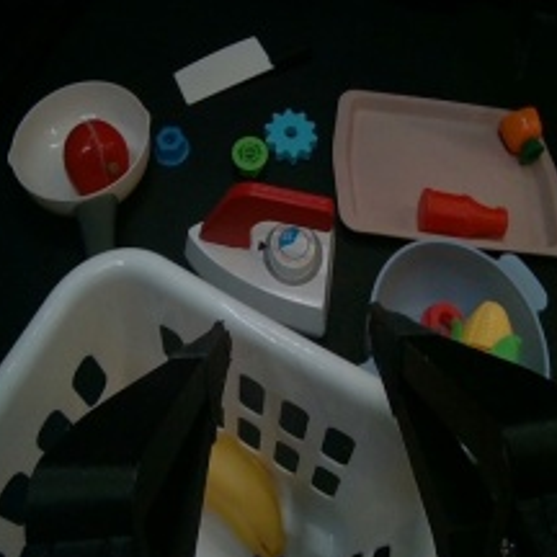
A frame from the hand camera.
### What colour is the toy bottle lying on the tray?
The toy bottle is red.

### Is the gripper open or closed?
It is open.

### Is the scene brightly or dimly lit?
The scene is dimly lit, with a very dark background.

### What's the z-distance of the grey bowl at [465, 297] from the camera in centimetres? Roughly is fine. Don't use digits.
Thirty centimetres.

